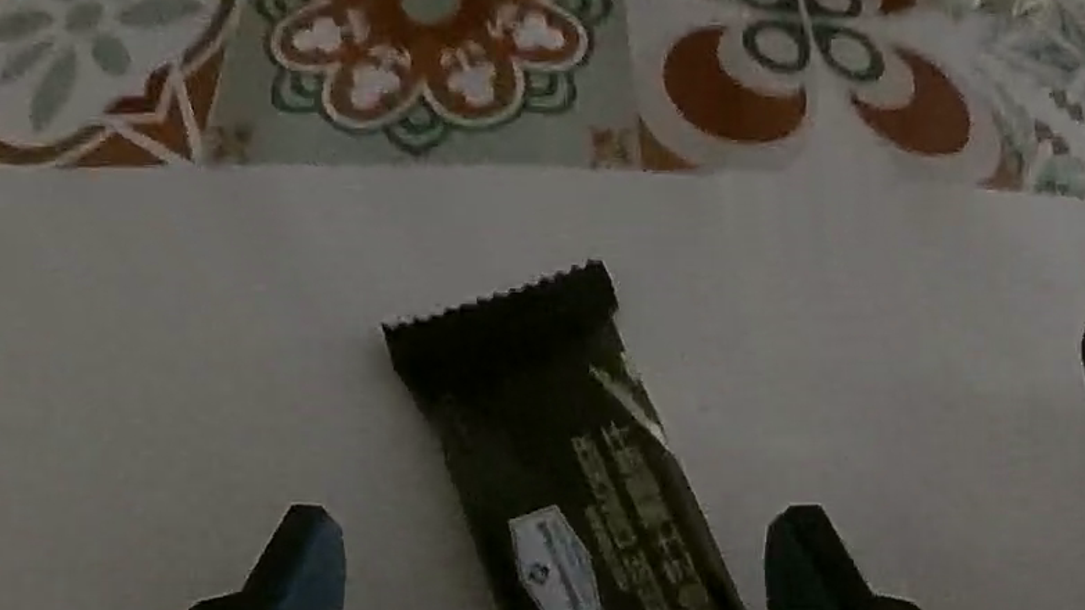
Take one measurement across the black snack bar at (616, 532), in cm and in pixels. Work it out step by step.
Real size ≈ 3.3 cm
Endpoints: (491, 586), (694, 500)
Size in pixels = √((694 − 491)² + (586 − 500)²) = 220 px
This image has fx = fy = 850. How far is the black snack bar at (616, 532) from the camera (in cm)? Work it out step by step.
Distance = focal length × real size / size in pixels = 850 × 3.3 / 220 = 12.8 cm
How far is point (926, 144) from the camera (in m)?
0.179
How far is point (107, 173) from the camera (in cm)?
16.1
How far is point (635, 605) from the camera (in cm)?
11.9
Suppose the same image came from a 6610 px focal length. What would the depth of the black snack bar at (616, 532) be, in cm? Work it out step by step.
Distance = focal length × real size / size in pixels = 6610 × 3.3 / 220 = 99.2 cm
